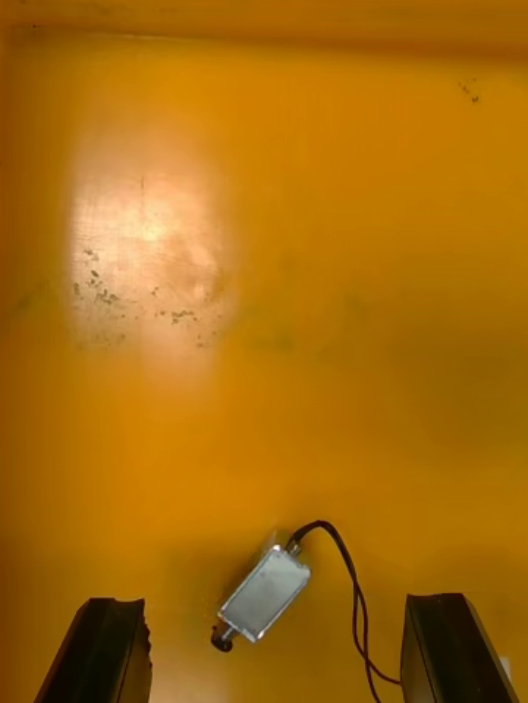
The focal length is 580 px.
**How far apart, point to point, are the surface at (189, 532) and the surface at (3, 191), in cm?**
9.1

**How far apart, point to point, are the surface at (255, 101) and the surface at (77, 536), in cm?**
11.0

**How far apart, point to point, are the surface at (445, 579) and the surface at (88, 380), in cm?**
9.7

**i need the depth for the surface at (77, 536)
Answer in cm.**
13.8

